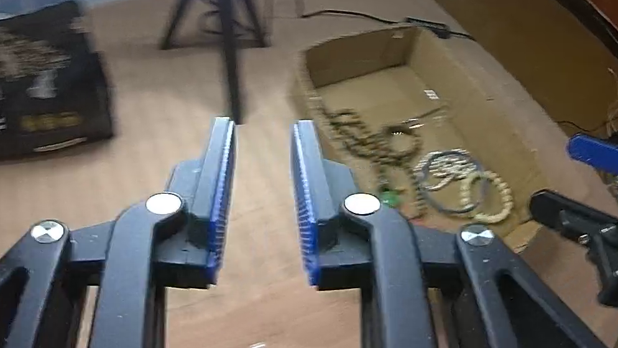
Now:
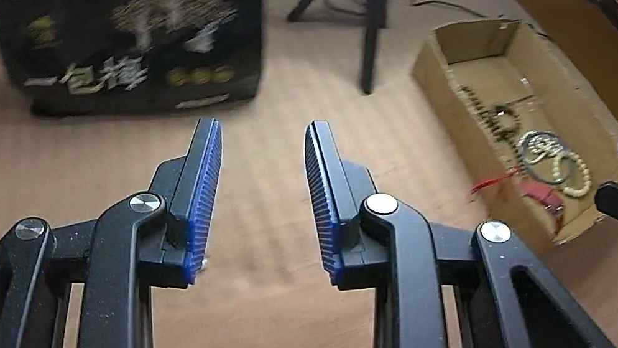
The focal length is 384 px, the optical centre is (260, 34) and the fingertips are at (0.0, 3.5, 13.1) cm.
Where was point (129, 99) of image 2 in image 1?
out of view
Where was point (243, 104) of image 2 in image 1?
[103, 144]
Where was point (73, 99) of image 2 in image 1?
out of view
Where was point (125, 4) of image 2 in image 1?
out of view
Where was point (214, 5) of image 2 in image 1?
[45, 52]
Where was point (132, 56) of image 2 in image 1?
out of view
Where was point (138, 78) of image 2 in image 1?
out of view
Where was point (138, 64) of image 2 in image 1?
out of view
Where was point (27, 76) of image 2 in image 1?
out of view
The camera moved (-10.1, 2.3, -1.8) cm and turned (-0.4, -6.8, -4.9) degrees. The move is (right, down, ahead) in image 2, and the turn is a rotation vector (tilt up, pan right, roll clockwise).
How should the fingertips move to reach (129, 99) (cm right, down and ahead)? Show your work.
Same point in image 1: out of view, so can't triangulate
Estimated depth ≈ 33.1 cm
Right of the camera ≈ -12.0 cm
Down from the camera ≈ 6.0 cm
From the fingertips = (right, down, depth) - fingertips = (-12.0, 6.0, 33.1) - (0.0, 3.5, 13.1) = (-12.0, 2.5, 20.0) cm
Between the fingers? no
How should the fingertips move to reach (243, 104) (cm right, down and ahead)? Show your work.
Same point in image 1: (103, 144)
Lens distortion: too large to triangulate
Estimated depth ≈ 36.8 cm
Right of the camera = (x - centre x) * depth / focal length = (243 - 260) * 36.8 / 384 = -1.6 cm
Down from the camera = (y - centre y) * depth / focal length = (104 - 34) * 36.8 / 384 = 6.7 cm
From the fingertips = (right, down, depth) - fingertips = (-1.6, 6.7, 36.8) - (0.0, 3.5, 13.1) = (-1.6, 3.2, 23.7) cm
Between the fingers? no
